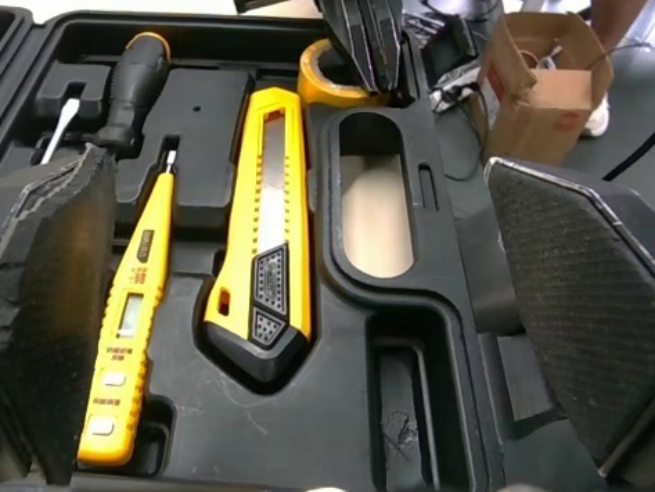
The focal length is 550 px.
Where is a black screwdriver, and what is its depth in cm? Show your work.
Pixel: (139, 75)
Edge pixels: (110, 84), (154, 100)
Span in pixels = √((154 - 110)² + (100 - 84)²) = 47 px
Actual span ≈ 2.1 cm
Depth = focal length × actual span / span in pixels = 550 × 2.1 / 47 = 24.6 cm
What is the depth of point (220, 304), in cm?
18.5
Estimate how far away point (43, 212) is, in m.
0.066
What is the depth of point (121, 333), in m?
0.173
